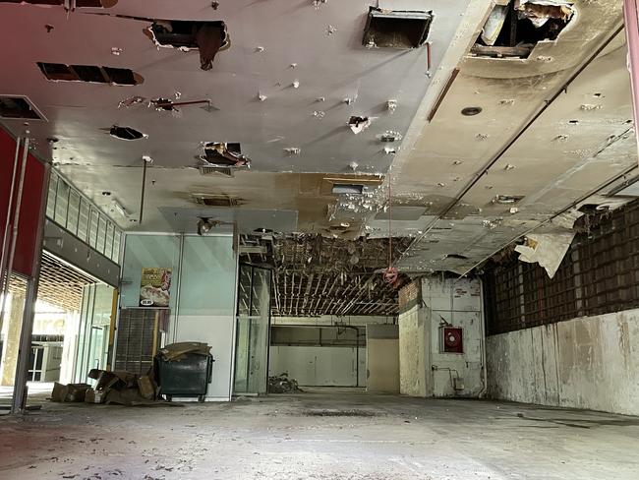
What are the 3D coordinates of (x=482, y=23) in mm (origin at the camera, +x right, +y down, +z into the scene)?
(1168, -1557, 3789)

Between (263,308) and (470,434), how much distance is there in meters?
7.91

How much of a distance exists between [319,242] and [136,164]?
16.6 ft

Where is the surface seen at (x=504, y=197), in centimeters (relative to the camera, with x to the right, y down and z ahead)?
(273, -63, 776)

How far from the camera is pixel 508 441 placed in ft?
15.4

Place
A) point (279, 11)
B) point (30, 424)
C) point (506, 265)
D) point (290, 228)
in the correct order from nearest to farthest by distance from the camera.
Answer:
point (279, 11), point (30, 424), point (290, 228), point (506, 265)

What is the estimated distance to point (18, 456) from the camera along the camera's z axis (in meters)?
3.46

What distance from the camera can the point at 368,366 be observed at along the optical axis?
72.6 ft

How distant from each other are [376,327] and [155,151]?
1812 centimetres

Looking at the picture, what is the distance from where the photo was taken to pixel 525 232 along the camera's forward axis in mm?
9625

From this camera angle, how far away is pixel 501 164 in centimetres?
651

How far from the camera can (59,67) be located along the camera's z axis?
14.1 feet

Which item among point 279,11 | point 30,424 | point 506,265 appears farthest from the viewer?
point 506,265

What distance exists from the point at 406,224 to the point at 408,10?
18.9ft

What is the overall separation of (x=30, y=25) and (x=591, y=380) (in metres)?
9.22

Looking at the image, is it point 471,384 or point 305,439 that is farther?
point 471,384

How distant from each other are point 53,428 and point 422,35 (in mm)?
4724

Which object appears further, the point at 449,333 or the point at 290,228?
the point at 449,333

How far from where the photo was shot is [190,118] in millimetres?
5102

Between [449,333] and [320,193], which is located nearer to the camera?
[320,193]

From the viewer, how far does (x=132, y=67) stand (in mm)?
4246

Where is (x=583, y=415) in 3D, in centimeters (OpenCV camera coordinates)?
(383, 254, 765)

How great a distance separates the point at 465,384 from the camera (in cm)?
1323
